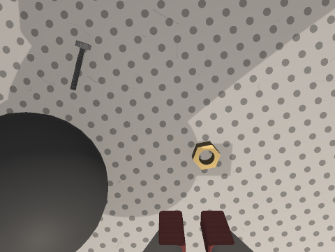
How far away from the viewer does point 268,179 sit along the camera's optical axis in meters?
0.148

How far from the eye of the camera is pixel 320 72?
133mm

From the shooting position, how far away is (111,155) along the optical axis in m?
0.144

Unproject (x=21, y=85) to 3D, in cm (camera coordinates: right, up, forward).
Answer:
(-7.5, 2.0, 13.4)

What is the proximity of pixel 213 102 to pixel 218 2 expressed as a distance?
47mm

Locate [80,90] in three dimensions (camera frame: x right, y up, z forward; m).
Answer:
(-0.045, 0.018, 0.135)

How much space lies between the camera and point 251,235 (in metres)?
0.157

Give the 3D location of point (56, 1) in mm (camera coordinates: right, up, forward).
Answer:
(-52, 58, 125)

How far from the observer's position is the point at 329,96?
13.6 centimetres

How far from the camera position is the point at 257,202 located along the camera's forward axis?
15.1 centimetres

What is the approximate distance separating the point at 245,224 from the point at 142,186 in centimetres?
6.6

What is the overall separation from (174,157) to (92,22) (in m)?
0.080

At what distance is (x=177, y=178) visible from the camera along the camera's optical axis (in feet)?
0.483

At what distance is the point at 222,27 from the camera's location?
0.128m

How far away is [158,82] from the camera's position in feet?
0.440
